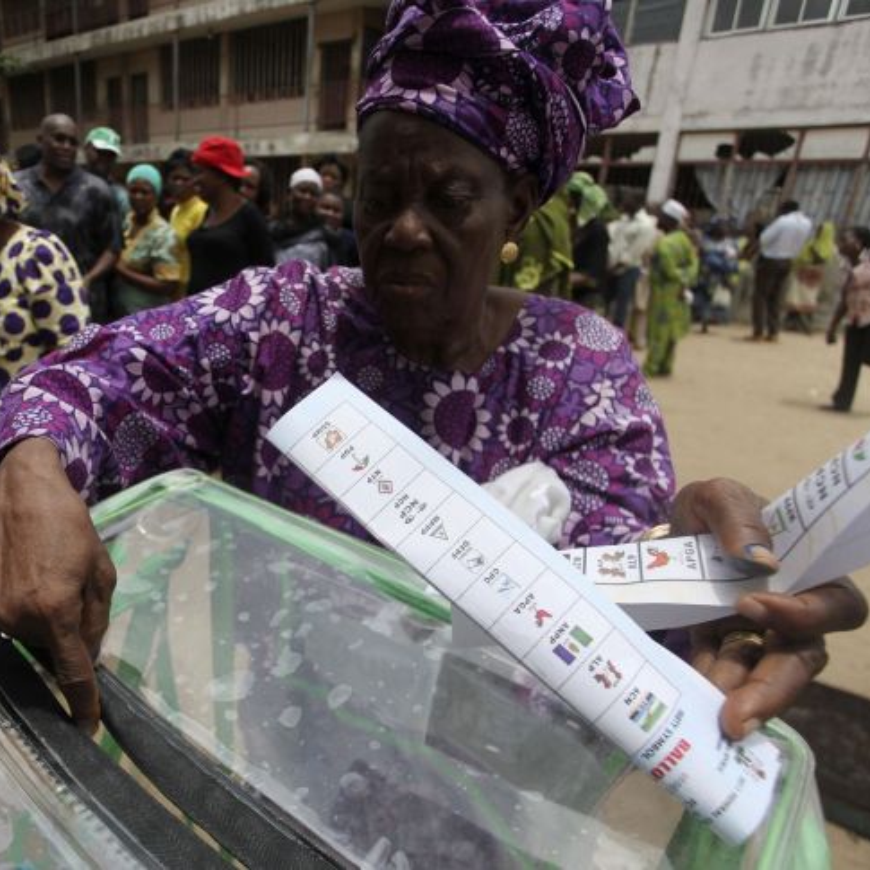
<question>Find the depth of the purple floral dress located at (311, 338). Roughly is fine.</question>
<answer>76 centimetres</answer>
<question>distance camera pixel (488, 17)
Roughly is fine.</question>
<answer>64 centimetres</answer>
<question>Does the gap between the lens and pixel (393, 661) exceed 21 centimetres?</question>
<answer>yes</answer>
<question>Camera-to-pixel (386, 124) range? Roughly is fine.</question>
<answer>65 centimetres</answer>
<question>How far apart, point to point, are the purple floral dress located at (311, 338) and pixel (386, 124)? Roughly is fine.</question>
<answer>20 centimetres</answer>
<question>Range to pixel (560, 2)? Roughly is fine.</question>
<answer>63 centimetres</answer>
